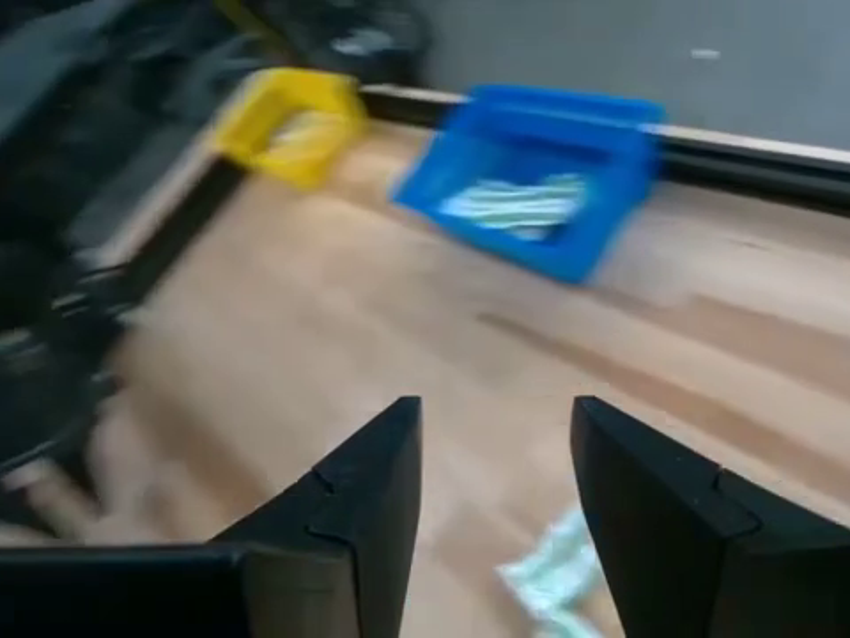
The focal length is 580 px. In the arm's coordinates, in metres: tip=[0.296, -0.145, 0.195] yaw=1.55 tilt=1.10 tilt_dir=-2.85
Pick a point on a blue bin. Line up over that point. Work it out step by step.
Blue bin: at (528, 133)
Where the gripper would land: (714, 608)
Offset right in the image ≈ -0.040 m
Offset up in the image ≈ 0.317 m
Image right, in the arm's axes = (cos(yaw), sin(yaw)) = (cos(1.55), sin(1.55)) = (0.021, 1.000)
Image up, in the arm's axes = (-sin(yaw), cos(yaw)) = (-1.000, 0.021)
Move = offset right × image right + offset up × image up = -0.040 × (0.021, 1.000) + 0.317 × (-1.000, 0.021) = (-0.318, -0.033) m
Goal = tip + move = (0.296, -0.145) + (-0.318, -0.033) = (-0.022, -0.178) m
Distance to move = √((-0.318)² + (-0.033)²) = 0.320 m
Already lined up (within 0.02 m)? 0.320 ≥ 0.02, so no
